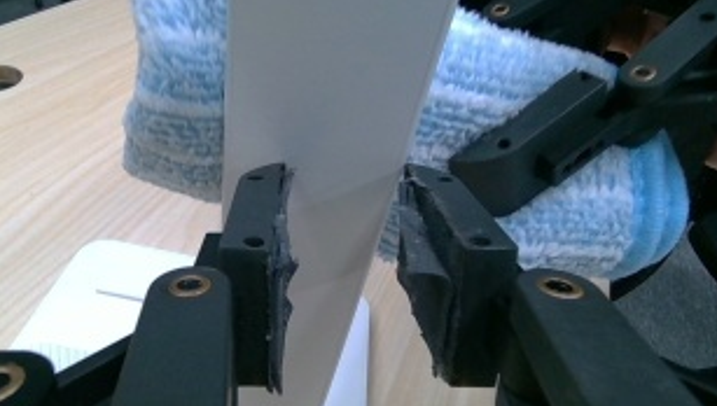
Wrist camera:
The 3D distance between the desk lamp at (346, 54) and pixel (19, 10) comes to 2225mm.
Between the desk lamp at (346, 54) and pixel (358, 344), the lens is nearest to the desk lamp at (346, 54).
Of the two, pixel (19, 10) and pixel (94, 388), the one nearest the camera is pixel (94, 388).
Of pixel (3, 288) and pixel (477, 365), the one with the larger depth is pixel (3, 288).
Relative to the camera, pixel (645, 89) sits at a depth of 118mm.
The distance from the camera to pixel (421, 288) is 84mm.
